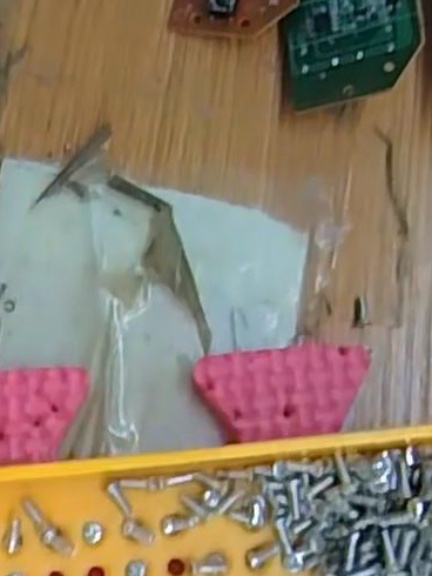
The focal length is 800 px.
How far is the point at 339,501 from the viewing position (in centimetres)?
14.1

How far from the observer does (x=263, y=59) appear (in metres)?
0.18

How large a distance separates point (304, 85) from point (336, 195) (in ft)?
0.08

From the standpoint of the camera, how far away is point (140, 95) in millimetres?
181

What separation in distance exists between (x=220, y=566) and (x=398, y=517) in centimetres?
3.2

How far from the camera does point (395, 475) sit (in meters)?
0.14

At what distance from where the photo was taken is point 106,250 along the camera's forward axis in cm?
17.2

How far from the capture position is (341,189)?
0.590ft

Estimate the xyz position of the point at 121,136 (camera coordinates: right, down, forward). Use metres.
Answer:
(-0.021, -0.034, 0.179)

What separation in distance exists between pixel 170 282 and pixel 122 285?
10mm

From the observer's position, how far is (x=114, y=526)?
5.63 inches

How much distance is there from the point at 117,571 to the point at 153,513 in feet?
0.04

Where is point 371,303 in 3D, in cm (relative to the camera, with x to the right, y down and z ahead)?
(3.3, 0.3, 17.4)

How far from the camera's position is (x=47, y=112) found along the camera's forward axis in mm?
180

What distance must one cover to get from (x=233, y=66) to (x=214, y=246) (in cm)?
4.4

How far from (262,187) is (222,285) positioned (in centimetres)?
2.5

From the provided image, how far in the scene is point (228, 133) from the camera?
0.598 ft

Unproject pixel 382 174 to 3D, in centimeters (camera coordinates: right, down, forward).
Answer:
(3.7, -2.5, 18.1)
